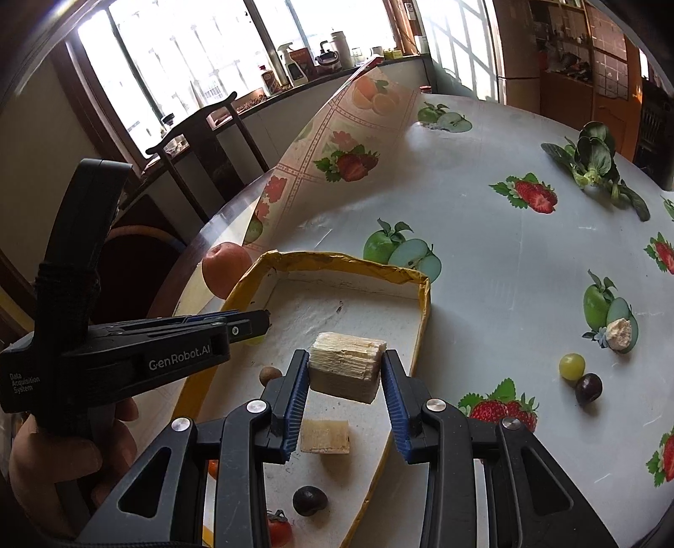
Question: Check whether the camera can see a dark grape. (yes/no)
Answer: Yes

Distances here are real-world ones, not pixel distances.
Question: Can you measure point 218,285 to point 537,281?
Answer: 36.1 centimetres

